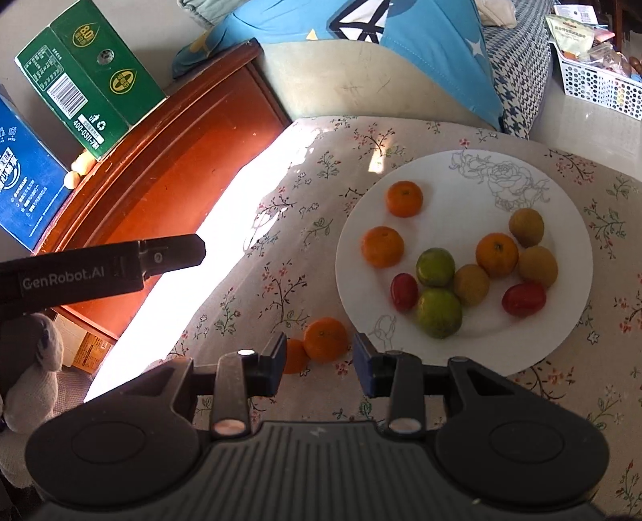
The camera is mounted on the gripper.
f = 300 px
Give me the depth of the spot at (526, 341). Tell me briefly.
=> Around 14.7 centimeters.
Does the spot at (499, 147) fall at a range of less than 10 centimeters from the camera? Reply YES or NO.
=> NO
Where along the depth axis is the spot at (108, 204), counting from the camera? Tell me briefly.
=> Estimated at 30.0 centimeters.
